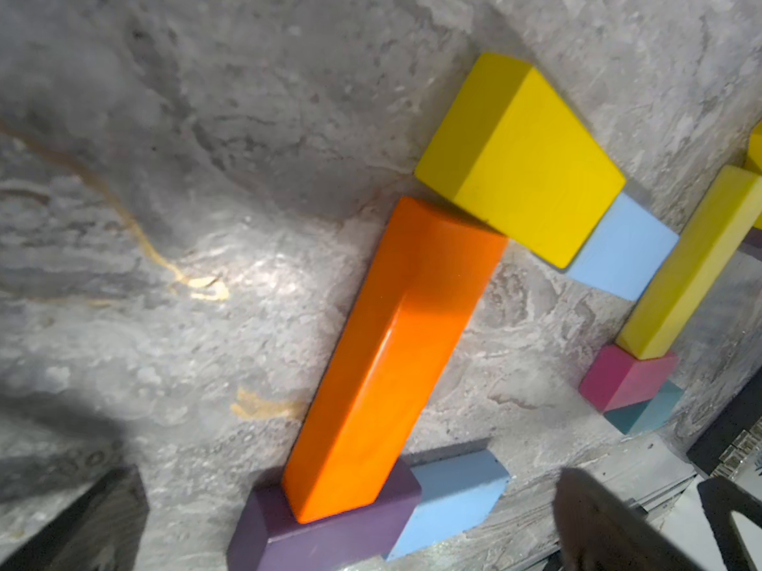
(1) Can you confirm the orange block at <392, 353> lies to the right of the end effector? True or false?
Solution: True
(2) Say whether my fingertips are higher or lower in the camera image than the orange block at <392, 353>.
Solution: Lower
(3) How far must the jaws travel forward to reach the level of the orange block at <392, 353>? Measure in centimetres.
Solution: ~2.4 centimetres
